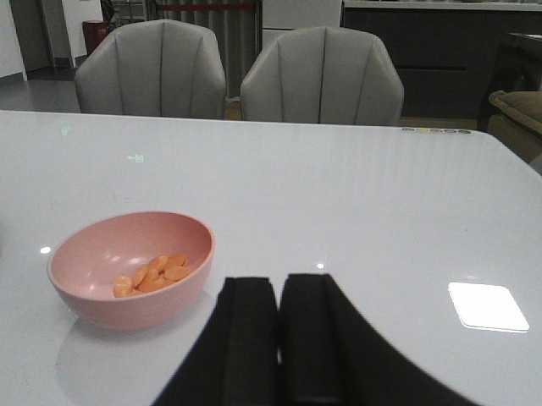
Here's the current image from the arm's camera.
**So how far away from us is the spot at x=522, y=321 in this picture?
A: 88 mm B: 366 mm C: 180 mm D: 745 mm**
B

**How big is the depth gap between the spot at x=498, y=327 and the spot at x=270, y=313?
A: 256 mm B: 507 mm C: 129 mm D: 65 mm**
A

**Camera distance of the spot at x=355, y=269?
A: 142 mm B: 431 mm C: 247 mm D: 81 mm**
B

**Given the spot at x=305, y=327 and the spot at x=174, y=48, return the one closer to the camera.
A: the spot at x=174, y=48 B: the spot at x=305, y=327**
B

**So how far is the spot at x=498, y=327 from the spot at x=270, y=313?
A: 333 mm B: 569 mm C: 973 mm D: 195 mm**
A

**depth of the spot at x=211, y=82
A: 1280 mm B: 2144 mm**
A

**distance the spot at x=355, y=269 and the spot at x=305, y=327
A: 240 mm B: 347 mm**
B

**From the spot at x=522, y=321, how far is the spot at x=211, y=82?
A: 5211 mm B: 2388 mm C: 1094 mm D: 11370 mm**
C

